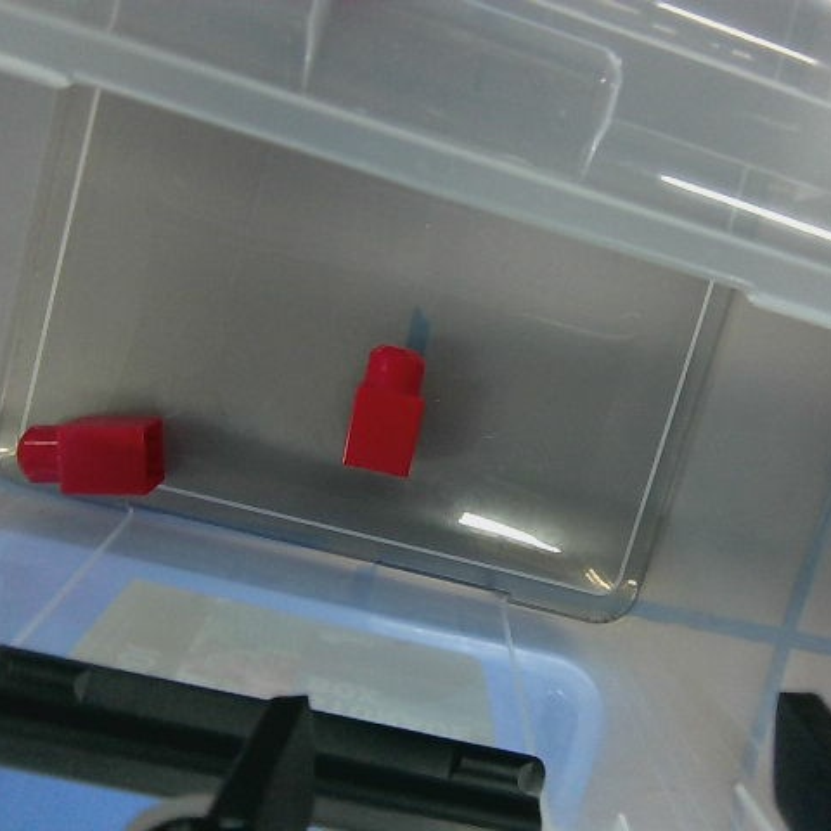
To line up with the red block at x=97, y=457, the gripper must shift left.
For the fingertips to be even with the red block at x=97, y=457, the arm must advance seven inches.
